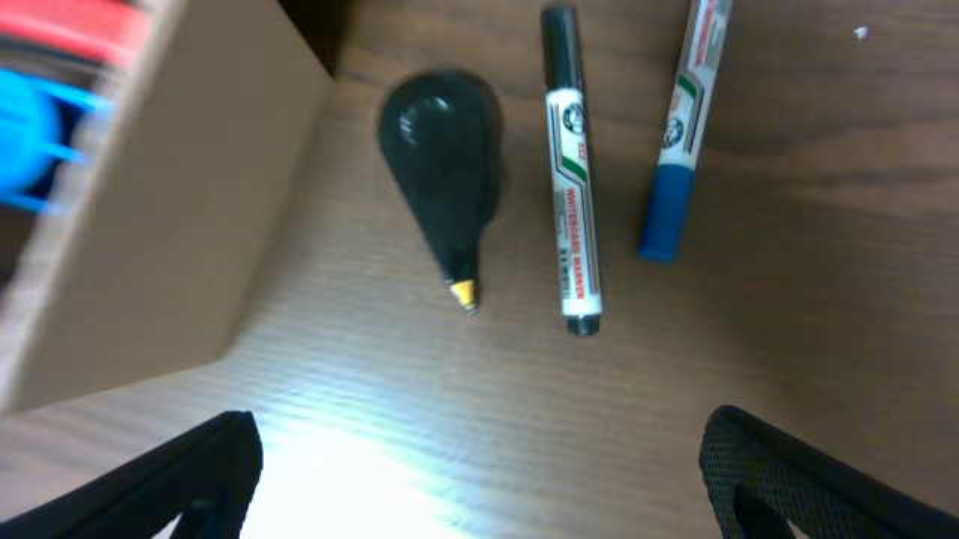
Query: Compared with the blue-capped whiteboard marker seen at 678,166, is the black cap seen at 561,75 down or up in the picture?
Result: Up.
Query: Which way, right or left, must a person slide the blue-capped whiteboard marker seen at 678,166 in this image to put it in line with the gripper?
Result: Left.
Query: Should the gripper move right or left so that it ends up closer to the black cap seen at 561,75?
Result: Right.
